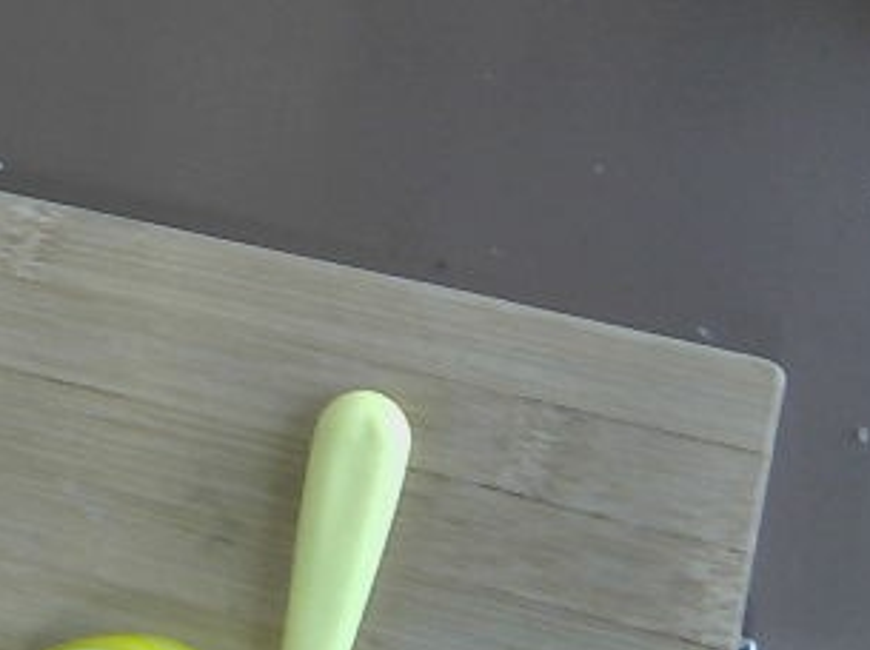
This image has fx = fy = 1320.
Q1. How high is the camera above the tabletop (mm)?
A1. 329 mm

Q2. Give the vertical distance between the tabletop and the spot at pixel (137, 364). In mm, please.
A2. 17 mm

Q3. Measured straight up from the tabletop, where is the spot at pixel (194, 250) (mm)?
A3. 17 mm

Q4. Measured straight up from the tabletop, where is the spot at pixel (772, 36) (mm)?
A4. 0 mm

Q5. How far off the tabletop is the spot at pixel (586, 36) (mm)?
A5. 0 mm

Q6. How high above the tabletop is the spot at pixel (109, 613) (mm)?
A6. 18 mm

